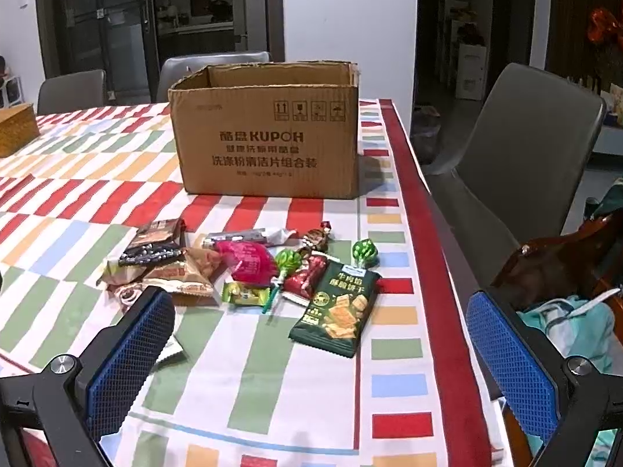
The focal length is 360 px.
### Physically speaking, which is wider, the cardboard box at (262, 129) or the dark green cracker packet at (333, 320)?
cardboard box

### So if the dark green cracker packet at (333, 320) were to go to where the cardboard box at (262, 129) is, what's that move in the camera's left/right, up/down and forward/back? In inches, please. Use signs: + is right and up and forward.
(-3.1, 6.8, 5.6)

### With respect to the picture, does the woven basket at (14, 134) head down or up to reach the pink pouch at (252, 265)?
down

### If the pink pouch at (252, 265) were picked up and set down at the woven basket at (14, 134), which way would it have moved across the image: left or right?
left

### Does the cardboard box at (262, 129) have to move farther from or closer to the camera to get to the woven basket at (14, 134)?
farther

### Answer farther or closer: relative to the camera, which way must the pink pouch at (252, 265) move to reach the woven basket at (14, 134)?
farther

